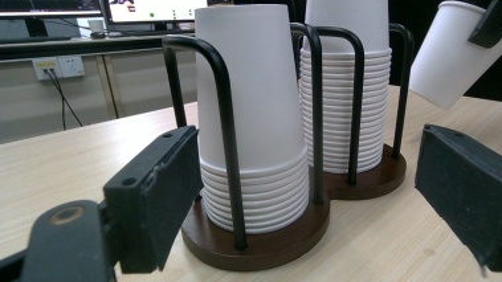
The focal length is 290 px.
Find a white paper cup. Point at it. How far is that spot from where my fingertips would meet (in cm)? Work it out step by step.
Where the fingertips would meet: pixel (305, 142), depth ≈ 11.4 cm
White paper cup: pixel (451, 62), depth ≈ 27.5 cm
Ahead = object depth - fingertip depth = 27.5 - 11.4 = 16.1 cm
Right of the fingertips ≈ 15.4 cm
Down from the fingertips ≈ -6.6 cm
Total distance = √(ahead² + right² + down²) = √(16.1² + 15.4² + (-6.6)²) = 23.2 cm
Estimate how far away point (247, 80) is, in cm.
15.2
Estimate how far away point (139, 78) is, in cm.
150.0
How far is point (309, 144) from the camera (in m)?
0.250
